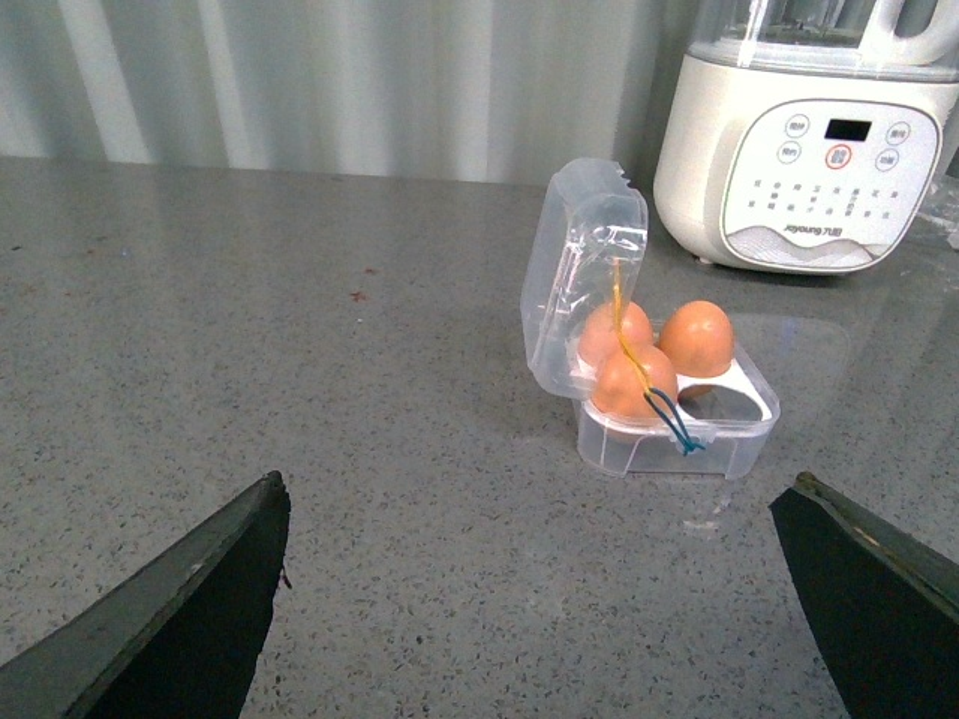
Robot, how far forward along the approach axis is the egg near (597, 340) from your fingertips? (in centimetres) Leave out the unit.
17.9
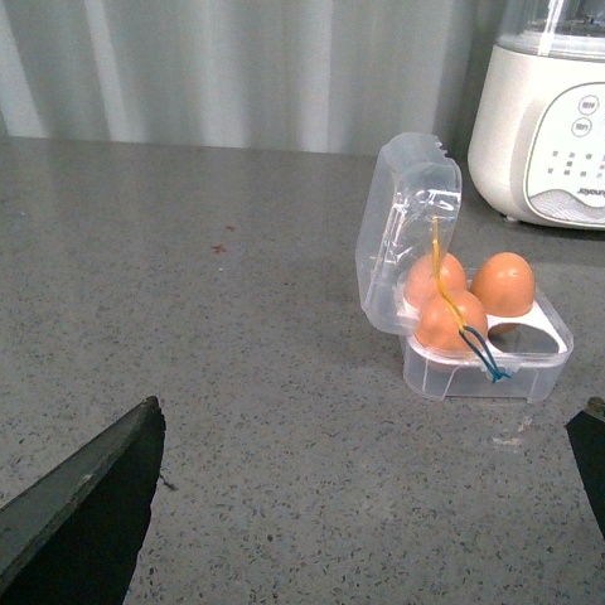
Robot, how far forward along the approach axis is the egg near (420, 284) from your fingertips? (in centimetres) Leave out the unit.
18.4
